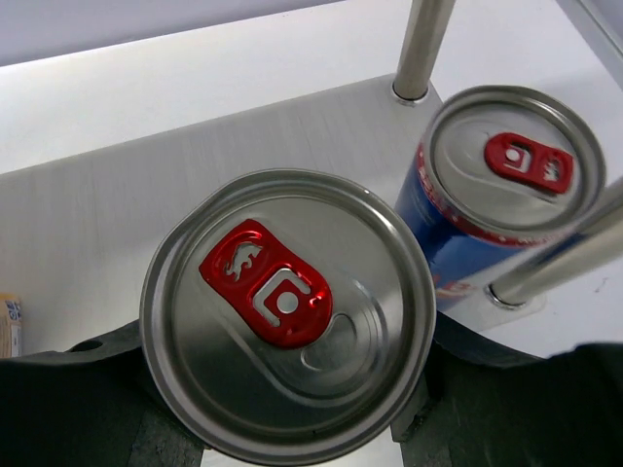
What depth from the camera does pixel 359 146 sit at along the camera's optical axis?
0.889 feet

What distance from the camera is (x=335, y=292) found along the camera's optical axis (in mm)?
84

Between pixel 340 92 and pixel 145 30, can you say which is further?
pixel 145 30

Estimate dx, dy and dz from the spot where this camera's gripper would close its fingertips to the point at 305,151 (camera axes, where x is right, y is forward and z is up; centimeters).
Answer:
(-0.5, 12.0, 7.5)

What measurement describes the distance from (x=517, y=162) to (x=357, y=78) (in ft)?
0.987

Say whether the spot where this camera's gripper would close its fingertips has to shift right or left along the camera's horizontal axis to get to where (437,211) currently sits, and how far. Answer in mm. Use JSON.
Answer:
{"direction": "right", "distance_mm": 40}

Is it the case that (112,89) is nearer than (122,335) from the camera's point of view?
No

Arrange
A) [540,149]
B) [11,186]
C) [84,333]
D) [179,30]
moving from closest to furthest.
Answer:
[540,149], [84,333], [11,186], [179,30]

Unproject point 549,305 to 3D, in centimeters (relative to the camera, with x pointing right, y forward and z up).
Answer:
(17.7, 29.1, -5.7)

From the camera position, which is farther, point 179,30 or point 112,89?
point 179,30

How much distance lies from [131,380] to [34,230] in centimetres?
23.4

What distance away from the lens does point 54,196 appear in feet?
0.839

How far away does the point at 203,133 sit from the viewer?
0.276m

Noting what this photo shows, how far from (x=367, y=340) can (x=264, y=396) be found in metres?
0.024

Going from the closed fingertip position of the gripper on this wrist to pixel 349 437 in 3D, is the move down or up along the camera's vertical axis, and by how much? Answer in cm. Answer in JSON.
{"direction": "down", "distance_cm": 2.1}

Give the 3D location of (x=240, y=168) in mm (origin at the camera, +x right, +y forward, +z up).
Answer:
(-54, 264, 43)

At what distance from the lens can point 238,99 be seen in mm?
369

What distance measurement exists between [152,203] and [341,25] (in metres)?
0.287

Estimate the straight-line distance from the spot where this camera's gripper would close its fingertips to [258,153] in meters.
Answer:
0.145

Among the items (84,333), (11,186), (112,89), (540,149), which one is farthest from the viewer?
(112,89)

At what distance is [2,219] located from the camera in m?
0.249

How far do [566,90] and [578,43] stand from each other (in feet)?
0.235

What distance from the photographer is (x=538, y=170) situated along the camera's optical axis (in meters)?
0.108

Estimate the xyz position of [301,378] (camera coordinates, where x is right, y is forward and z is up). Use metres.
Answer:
(-0.004, 0.078, -0.030)

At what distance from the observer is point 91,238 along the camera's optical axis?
24.4 cm

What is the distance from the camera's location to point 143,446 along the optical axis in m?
0.076

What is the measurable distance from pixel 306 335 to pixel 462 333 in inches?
1.41
